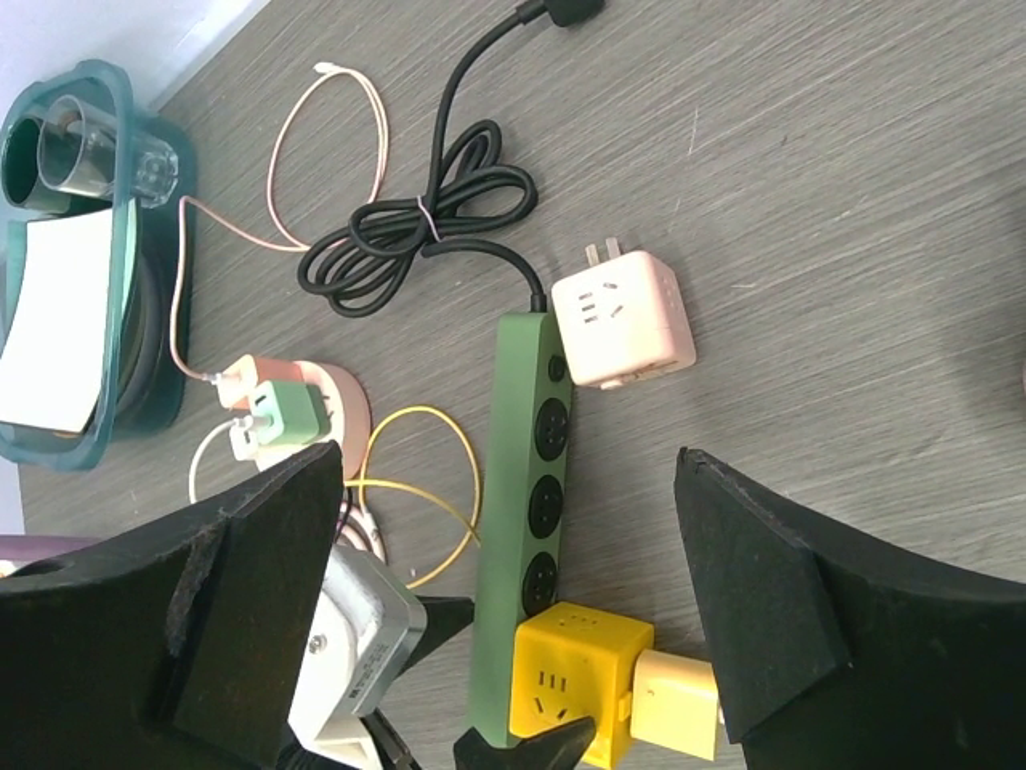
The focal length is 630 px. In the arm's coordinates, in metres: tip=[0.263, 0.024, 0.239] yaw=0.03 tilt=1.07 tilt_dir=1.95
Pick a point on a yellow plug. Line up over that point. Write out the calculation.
Yellow plug: at (675, 717)
Where the gripper would land: (728, 451)
Gap right in the image ≈ -0.020 m
Gap up in the image ≈ -0.132 m
Image right, in the arm's axes = (cos(yaw), sin(yaw)) = (cos(0.03), sin(0.03)) = (1.000, 0.030)
Image up, in the arm's axes = (-sin(yaw), cos(yaw)) = (-0.030, 1.000)
Move = gap right × image right + gap up × image up = -0.020 × (1.000, 0.030) + (-0.132) × (-0.030, 1.000) = (-0.016, -0.133) m
New position = tip + move = (0.263, 0.024) + (-0.016, -0.133) = (0.247, -0.109) m
Length of the move = √((-0.016)² + (-0.133)²) = 0.134 m
Lined up to begin with (within 0.02 m)? 0.134 ≥ 0.02, so no
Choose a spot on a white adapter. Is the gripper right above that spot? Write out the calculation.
White adapter: at (626, 329)
Where the gripper would land: (728, 451)
Gap right in the image ≈ -0.034 m
Gap up in the image ≈ 0.060 m
Image right, in the arm's axes = (cos(yaw), sin(yaw)) = (cos(0.03), sin(0.03)) = (1.000, 0.030)
Image up, in the arm's axes = (-sin(yaw), cos(yaw)) = (-0.030, 1.000)
Move = gap right × image right + gap up × image up = -0.034 × (1.000, 0.030) + 0.060 × (-0.030, 1.000) = (-0.036, 0.059) m
New position = tip + move = (0.263, 0.024) + (-0.036, 0.059) = (0.227, 0.083) m
Length of the move = √((-0.036)² + 0.059²) = 0.069 m
Lined up (within 0.02 m)? 0.069 ≥ 0.02, so no
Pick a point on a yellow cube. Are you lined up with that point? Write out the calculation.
Yellow cube: at (574, 656)
Where the gripper would land: (728, 451)
Gap right in the image ≈ -0.065 m
Gap up in the image ≈ -0.105 m
Image right, in the arm's axes = (cos(yaw), sin(yaw)) = (cos(0.03), sin(0.03)) = (1.000, 0.030)
Image up, in the arm's axes = (-sin(yaw), cos(yaw)) = (-0.030, 1.000)
Move = gap right × image right + gap up × image up = -0.065 × (1.000, 0.030) + (-0.105) × (-0.030, 1.000) = (-0.062, -0.107) m
New position = tip + move = (0.263, 0.024) + (-0.062, -0.107) = (0.201, -0.083) m
Length of the move = √((-0.062)² + (-0.107)²) = 0.124 m
Lined up (within 0.02 m)? 0.124 ≥ 0.02, so no
